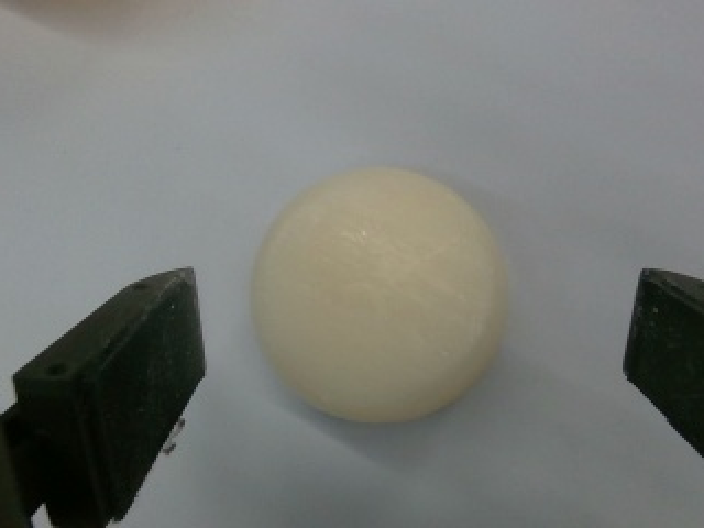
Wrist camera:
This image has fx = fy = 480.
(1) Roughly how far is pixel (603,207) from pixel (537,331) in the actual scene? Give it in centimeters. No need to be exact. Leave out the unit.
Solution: 5
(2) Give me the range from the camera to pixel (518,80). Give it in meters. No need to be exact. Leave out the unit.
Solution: 0.16
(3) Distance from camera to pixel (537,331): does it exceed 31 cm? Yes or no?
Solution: no
